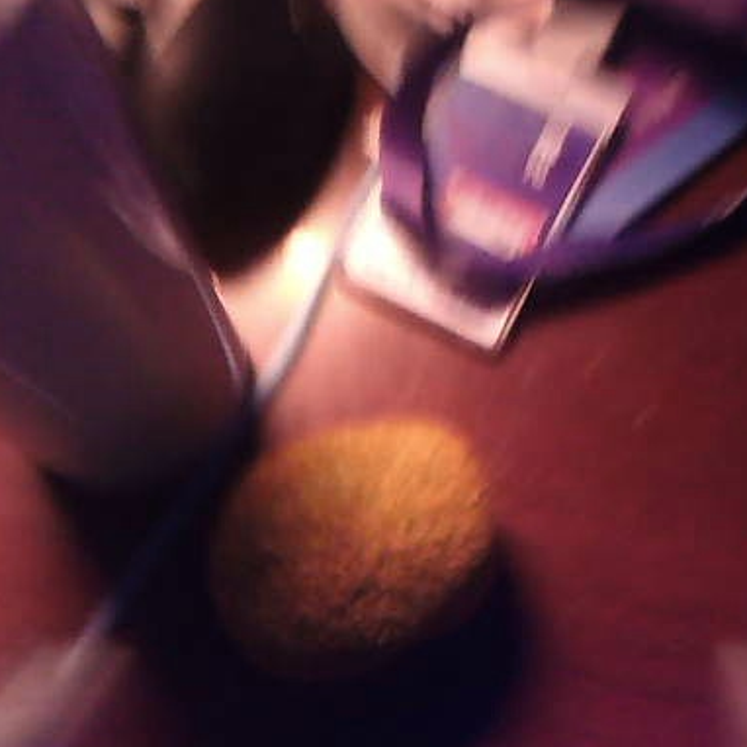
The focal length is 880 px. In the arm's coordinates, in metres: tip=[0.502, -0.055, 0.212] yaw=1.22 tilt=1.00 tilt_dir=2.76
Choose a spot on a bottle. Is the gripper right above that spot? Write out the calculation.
Bottle: at (2, 178)
Where the gripper would land: (435, 726)
Offset right in the image ≈ -0.066 m
Offset up in the image ≈ 0.065 m
Image right, in the arm's axes = (cos(yaw), sin(yaw)) = (cos(1.22), sin(1.22)) = (0.344, 0.939)
Image up, in the arm's axes = (-sin(yaw), cos(yaw)) = (-0.939, 0.344)
Move = offset right × image right + offset up × image up = -0.066 × (0.344, 0.939) + 0.065 × (-0.939, 0.344) = (-0.084, -0.040) m
Target = tip + move = (0.502, -0.055) + (-0.084, -0.040) = (0.418, -0.095) m
Distance to move = √((-0.084)² + (-0.040)²) = 0.093 m
Lined up (within 0.02 m)? 0.093 ≥ 0.02, so no
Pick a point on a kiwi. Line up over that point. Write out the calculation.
Kiwi: at (356, 540)
Where the gripper would land: (435, 726)
Offset right in the image ≈ -0.019 m
Offset up in the image ≈ 0.036 m
Image right, in the arm's axes = (cos(yaw), sin(yaw)) = (cos(1.22), sin(1.22)) = (0.344, 0.939)
Image up, in the arm's axes = (-sin(yaw), cos(yaw)) = (-0.939, 0.344)
Move = offset right × image right + offset up × image up = -0.019 × (0.344, 0.939) + 0.036 × (-0.939, 0.344) = (-0.040, -0.005) m
Target = tip + move = (0.502, -0.055) + (-0.040, -0.005) = (0.462, -0.060) m
Distance to move = √((-0.040)² + (-0.005)²) = 0.040 m
Already lined up (within 0.02 m)? 0.040 ≥ 0.02, so no
